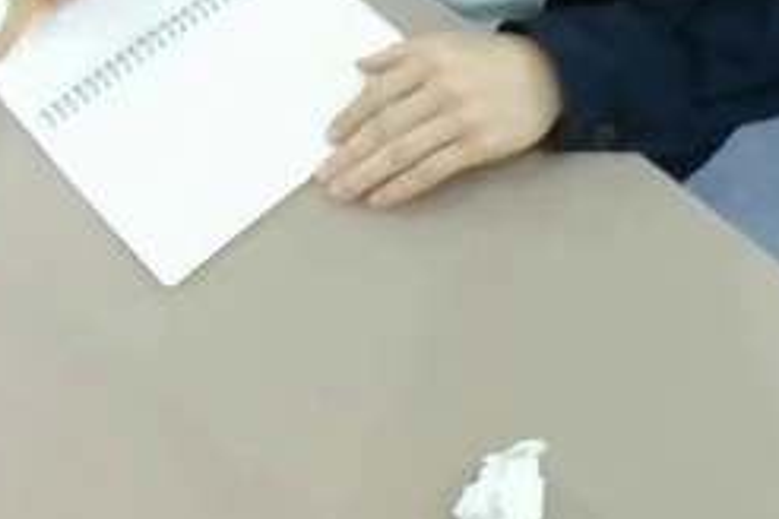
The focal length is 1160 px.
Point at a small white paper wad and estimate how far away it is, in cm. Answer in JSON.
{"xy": [495, 511], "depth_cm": 58.3}
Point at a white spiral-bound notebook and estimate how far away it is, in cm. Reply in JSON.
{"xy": [178, 90], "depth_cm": 65.9}
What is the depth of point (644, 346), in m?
0.638
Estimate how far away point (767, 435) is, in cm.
62.7
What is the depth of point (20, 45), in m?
0.658
